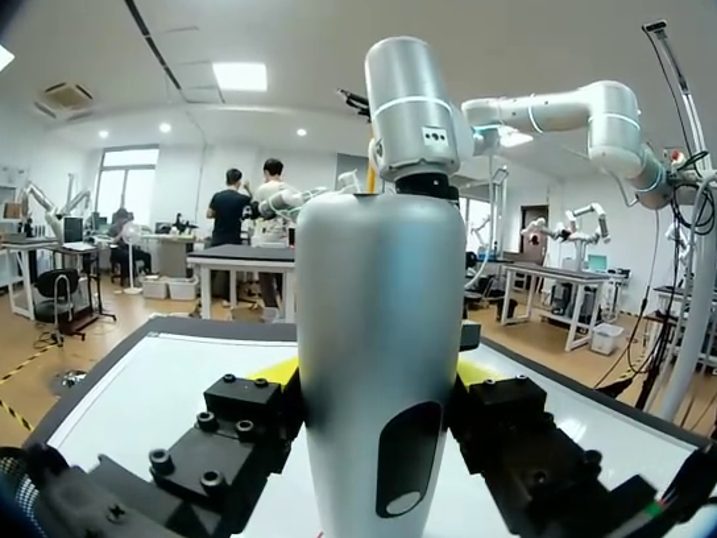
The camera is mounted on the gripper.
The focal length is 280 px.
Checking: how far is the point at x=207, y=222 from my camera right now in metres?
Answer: 4.50
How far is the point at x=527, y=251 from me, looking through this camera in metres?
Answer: 5.09
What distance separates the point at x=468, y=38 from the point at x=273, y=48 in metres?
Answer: 1.75
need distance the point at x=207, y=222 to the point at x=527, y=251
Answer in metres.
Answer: 6.35
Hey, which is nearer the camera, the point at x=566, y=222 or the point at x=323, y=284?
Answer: point at x=323, y=284
